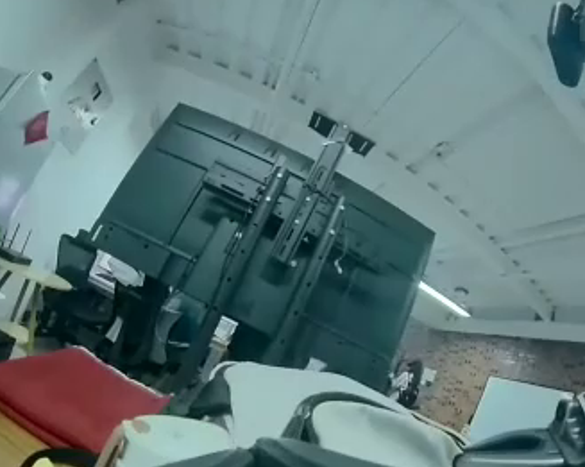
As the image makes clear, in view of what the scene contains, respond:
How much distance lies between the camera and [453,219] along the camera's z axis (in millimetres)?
2867

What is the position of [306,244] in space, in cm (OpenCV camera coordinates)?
(4.7, 3.4, 90.0)

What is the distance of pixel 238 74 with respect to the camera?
2.54 metres

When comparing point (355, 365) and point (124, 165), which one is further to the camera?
point (124, 165)

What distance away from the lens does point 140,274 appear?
5.131ft

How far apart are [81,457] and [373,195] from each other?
1.19 metres

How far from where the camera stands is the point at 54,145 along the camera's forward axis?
1.18 m

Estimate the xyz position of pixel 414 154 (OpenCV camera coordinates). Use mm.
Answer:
(1149, -778, 2574)

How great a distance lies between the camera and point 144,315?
1486mm

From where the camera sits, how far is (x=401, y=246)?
1091mm

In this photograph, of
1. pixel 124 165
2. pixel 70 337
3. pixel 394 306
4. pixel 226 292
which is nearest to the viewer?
pixel 226 292

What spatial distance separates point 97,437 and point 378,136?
9.384 feet

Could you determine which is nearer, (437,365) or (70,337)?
(70,337)

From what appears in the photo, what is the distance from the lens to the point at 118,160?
2537 millimetres

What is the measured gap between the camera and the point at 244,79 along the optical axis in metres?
2.54

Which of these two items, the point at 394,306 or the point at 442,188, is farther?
the point at 442,188

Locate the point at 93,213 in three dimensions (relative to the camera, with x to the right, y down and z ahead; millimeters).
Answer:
(-2016, -305, 2413)

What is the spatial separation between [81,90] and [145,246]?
1.73 m

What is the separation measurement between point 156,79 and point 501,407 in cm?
561.0

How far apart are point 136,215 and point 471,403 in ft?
17.04

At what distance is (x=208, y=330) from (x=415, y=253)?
88.1 centimetres

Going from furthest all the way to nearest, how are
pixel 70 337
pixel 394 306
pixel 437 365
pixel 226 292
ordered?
pixel 437 365, pixel 70 337, pixel 394 306, pixel 226 292

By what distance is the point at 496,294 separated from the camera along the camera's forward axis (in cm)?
381.5
